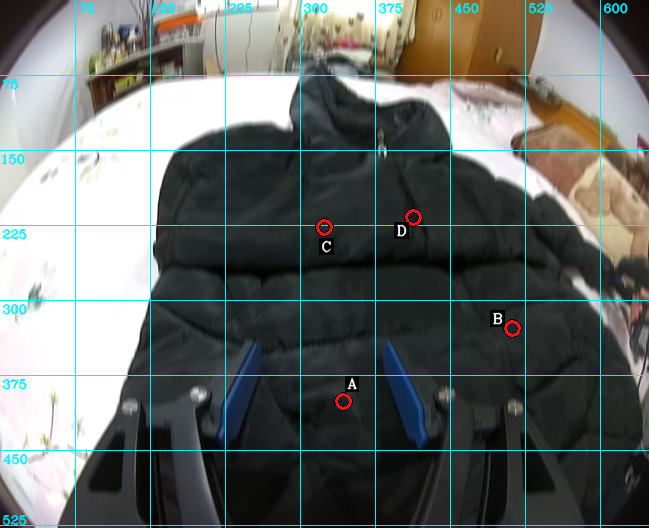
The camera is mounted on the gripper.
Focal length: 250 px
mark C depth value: 164 millimeters
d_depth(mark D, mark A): 75 millimeters
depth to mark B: 146 millimeters
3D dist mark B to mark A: 143 millimeters
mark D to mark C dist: 70 millimeters
